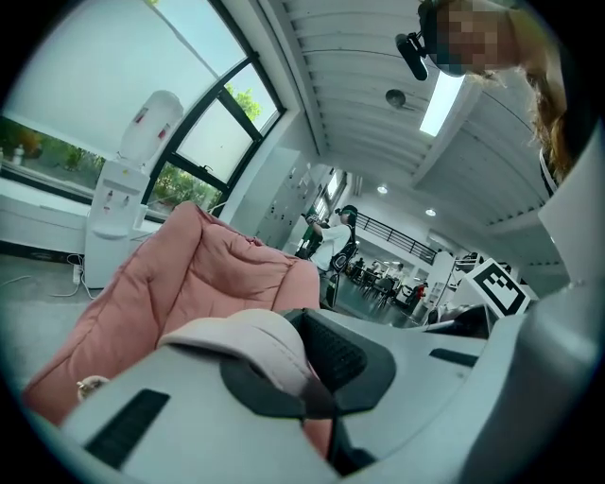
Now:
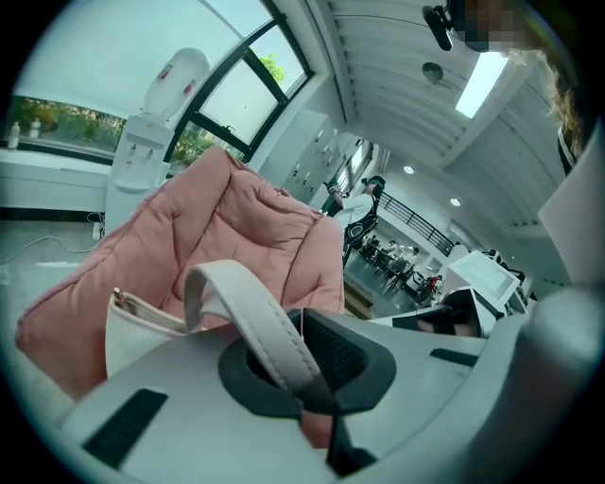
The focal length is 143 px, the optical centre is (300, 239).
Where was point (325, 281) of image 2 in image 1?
hidden
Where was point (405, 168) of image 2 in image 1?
[378, 189]
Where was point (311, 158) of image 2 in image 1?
[287, 193]
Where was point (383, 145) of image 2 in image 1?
[355, 172]
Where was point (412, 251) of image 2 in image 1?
[397, 267]
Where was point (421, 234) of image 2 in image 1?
[402, 249]
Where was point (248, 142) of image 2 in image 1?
[225, 180]
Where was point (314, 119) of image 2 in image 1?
[287, 156]
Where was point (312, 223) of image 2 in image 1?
[287, 269]
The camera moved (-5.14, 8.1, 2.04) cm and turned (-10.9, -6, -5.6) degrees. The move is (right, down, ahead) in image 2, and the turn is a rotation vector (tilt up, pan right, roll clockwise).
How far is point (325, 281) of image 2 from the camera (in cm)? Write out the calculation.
Match in image 1: hidden, so can't triangulate
Depth by eye: about 47.9 cm
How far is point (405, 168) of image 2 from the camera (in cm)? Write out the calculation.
Match in image 1: (378, 189)
Lens distortion: too large to triangulate
Depth by eye: about 366.8 cm
